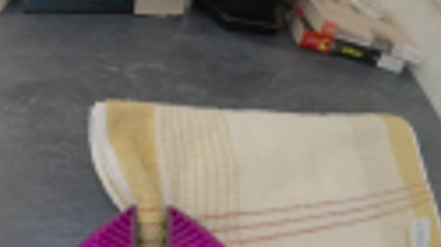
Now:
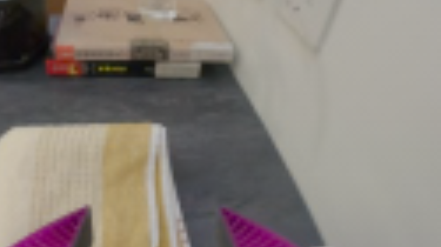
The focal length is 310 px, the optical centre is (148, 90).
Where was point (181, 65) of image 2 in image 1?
[394, 60]
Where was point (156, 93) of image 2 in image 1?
[382, 81]
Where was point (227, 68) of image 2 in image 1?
[409, 70]
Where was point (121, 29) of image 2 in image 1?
[356, 18]
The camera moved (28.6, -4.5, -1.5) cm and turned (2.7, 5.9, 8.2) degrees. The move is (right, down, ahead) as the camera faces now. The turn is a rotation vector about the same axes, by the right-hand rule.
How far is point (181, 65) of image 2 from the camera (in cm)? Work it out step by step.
In image 1: (394, 60)
Lens distortion: too large to triangulate
Estimated depth ≈ 41.2 cm
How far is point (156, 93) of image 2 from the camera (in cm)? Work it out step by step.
In image 1: (382, 81)
Lens distortion: too large to triangulate
Estimated depth ≈ 39.9 cm
